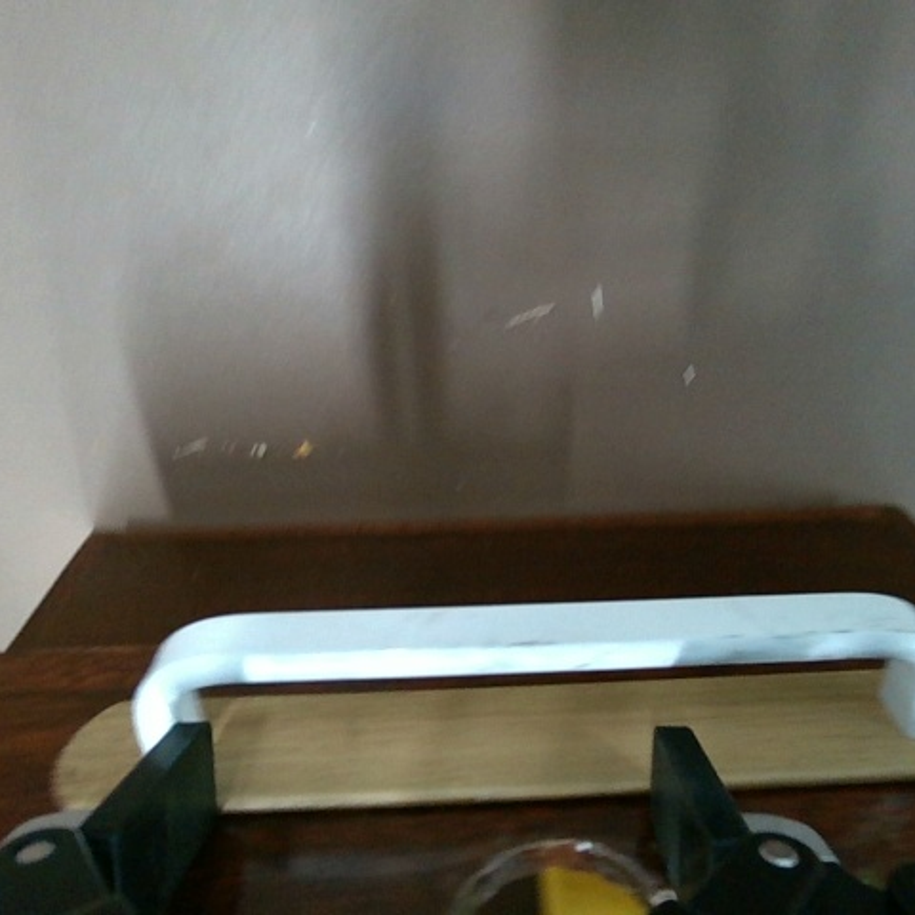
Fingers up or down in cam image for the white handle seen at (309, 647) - Up
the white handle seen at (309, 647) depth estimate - 14.8 centimeters
